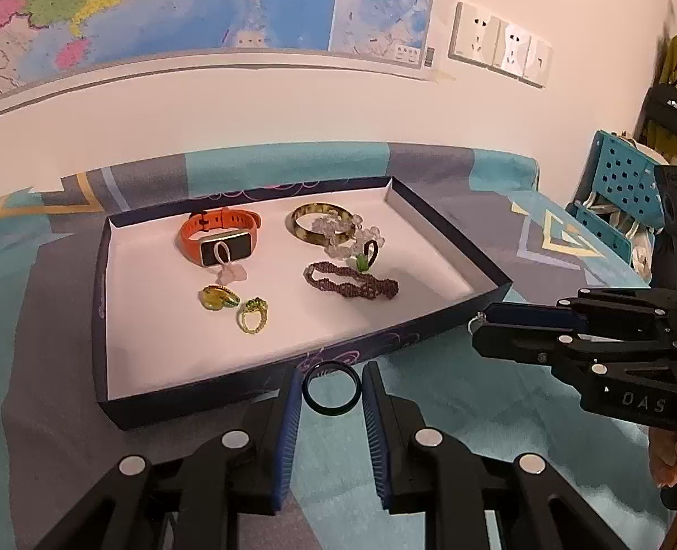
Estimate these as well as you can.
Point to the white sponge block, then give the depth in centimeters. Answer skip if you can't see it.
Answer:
skip
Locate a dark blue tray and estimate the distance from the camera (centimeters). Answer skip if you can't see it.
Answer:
<269, 374>, 17.5 cm
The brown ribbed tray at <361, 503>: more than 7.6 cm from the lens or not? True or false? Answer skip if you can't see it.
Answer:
skip
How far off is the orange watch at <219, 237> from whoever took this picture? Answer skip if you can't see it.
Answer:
24.9 cm
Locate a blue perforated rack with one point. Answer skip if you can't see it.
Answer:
<616, 193>
